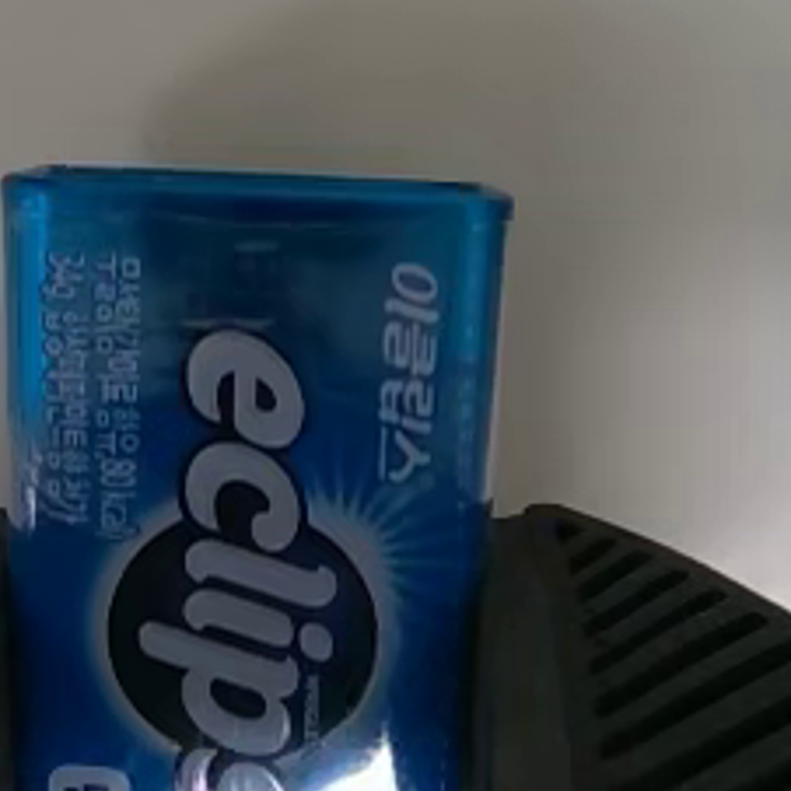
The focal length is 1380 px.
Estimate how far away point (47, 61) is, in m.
0.126
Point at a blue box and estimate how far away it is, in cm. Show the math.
Position in the image: (250, 355)
Edge pixels: (11, 614), (466, 633)
Apparent size = √((466 − 11)² + (633 − 614)²) = 455 px
True size ≈ 3.5 cm
Distance from the camera = focal length × true size / apparent size = 1380 × 3.5 / 455 = 10.6 cm
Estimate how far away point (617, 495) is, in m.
0.137
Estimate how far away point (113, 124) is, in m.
0.127
